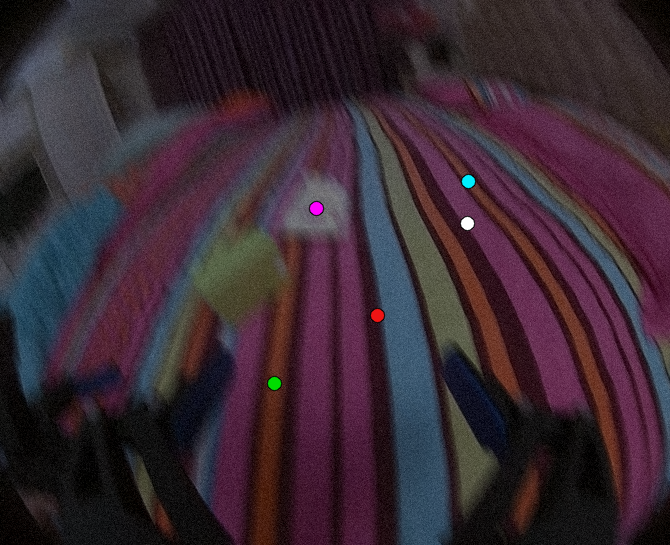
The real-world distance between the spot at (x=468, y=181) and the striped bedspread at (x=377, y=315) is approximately 0.266 m.
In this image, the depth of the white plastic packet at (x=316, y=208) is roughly 0.294 m.
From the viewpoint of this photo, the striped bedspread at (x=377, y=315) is 0.210 m away.
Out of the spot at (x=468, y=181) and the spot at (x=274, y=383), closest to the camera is the spot at (x=274, y=383).
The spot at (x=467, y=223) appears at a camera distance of 0.268 m.
